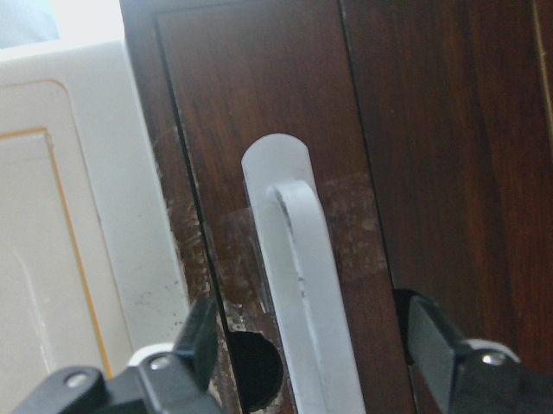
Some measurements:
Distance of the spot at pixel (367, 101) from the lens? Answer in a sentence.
The distance between the lens and the spot at pixel (367, 101) is 18.1 cm.
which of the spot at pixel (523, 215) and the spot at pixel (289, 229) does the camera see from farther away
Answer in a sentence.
Ranking the spot at pixel (523, 215) and the spot at pixel (289, 229) by depth, the farther comes out as the spot at pixel (523, 215).
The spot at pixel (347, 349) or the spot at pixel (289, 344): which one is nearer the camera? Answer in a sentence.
Comparing how far the spot at pixel (347, 349) and the spot at pixel (289, 344) are from the camera, the nearer is the spot at pixel (347, 349).
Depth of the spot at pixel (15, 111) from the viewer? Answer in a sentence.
The spot at pixel (15, 111) lies at roughly 16.1 cm from the camera.
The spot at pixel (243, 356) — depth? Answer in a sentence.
The spot at pixel (243, 356) lies at roughly 17.7 cm from the camera.
